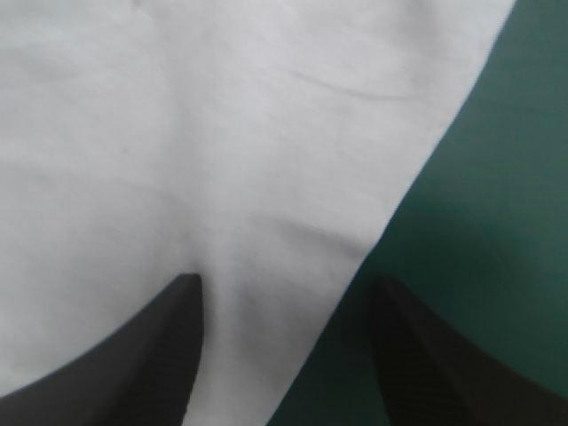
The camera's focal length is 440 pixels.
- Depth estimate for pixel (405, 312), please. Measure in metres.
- 0.097 m
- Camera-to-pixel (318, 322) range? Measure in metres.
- 0.121 m
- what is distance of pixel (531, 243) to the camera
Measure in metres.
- 0.111 m
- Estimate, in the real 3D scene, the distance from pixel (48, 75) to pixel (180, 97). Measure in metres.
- 0.034 m
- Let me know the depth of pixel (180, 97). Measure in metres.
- 0.109 m
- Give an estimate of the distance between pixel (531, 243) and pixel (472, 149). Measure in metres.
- 0.028 m
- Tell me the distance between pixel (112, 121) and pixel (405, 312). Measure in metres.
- 0.085 m
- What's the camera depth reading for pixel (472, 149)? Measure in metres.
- 0.107 m
